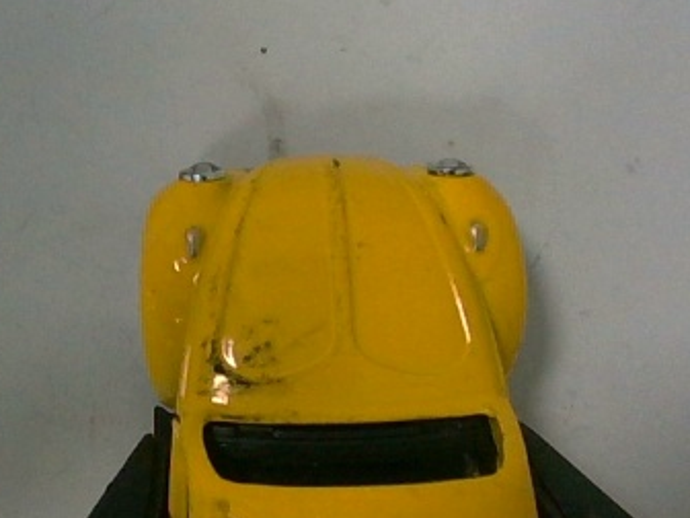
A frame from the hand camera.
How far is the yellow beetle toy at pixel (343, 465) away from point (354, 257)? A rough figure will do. Around 0.02 metres, point to point.
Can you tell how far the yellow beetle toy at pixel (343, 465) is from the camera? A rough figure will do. 0.08 metres, roughly.
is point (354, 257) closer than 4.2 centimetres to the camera nope
